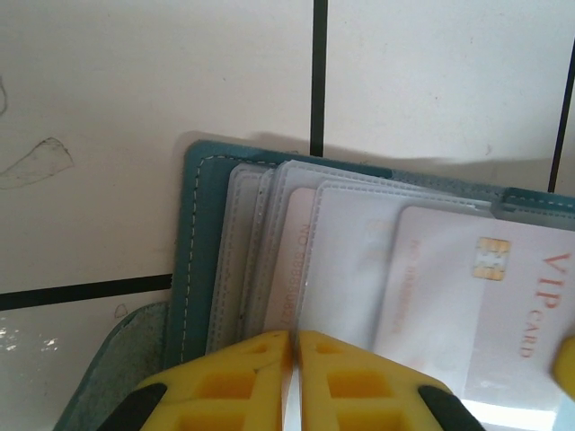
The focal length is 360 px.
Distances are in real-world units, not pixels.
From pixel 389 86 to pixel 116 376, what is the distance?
0.105m

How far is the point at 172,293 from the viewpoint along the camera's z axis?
8.8 cm

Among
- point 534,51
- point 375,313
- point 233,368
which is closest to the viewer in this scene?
point 233,368

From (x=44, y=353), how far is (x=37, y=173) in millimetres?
42

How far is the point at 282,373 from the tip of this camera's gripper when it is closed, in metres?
0.021

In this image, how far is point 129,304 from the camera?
8.7 centimetres

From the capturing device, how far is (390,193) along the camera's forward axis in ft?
0.290

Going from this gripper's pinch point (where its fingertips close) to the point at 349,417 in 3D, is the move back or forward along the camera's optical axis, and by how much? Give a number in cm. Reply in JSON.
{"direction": "back", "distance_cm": 3.7}

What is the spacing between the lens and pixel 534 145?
0.414ft

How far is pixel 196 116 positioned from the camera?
0.273 feet

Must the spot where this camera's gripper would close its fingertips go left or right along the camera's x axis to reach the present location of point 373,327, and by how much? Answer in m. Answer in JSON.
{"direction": "right", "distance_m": 0.022}

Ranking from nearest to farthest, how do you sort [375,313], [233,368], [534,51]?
1. [233,368]
2. [375,313]
3. [534,51]

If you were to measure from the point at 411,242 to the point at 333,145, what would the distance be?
0.033 m

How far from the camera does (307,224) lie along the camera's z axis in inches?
3.30

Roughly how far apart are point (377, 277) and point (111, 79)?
7.8 centimetres

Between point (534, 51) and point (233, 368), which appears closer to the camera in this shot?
point (233, 368)

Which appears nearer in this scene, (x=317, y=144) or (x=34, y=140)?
(x=34, y=140)

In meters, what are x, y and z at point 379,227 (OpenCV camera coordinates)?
(0.024, 0.003, 0.089)

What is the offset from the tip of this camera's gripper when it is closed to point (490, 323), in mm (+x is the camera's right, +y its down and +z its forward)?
(57, -4, 6)

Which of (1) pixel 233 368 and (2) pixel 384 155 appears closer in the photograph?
(1) pixel 233 368

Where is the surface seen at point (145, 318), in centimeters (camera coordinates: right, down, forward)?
(-3.5, 2.5, 8.8)

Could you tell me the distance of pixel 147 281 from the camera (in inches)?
3.44

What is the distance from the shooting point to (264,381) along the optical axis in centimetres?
6.5

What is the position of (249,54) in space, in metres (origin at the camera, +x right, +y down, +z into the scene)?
(-0.009, -0.039, 0.085)

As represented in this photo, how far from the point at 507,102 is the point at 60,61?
0.128 metres

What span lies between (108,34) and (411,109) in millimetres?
80

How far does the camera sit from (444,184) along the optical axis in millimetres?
113
